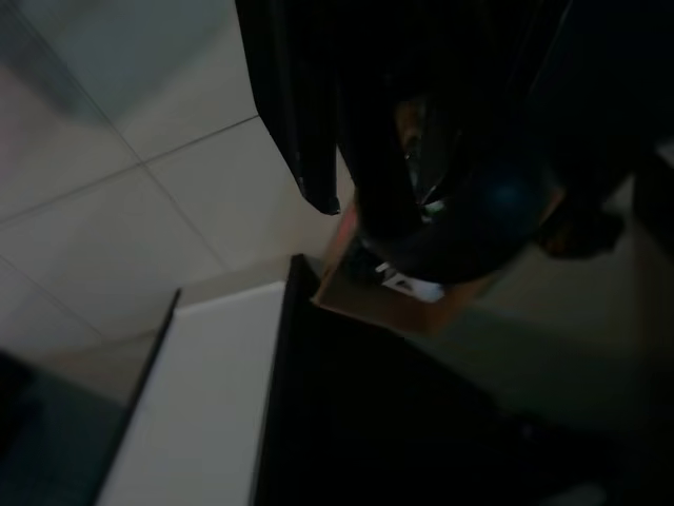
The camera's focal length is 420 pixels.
depth of the surface at 415,293: 78 cm.
the surface at 166,324–the surface at 217,198 distance: 31 cm.
the surface at 394,320 depth (from camera): 82 cm.
line length the surface at 415,293 to the surface at 374,315: 9 cm.
lens-to-surface at 139,215 distance: 83 cm.
point-to-point distance the surface at 139,215–the surface at 394,320: 56 cm.
nearer of the surface at 166,324 and the surface at 100,142: The surface at 100,142.
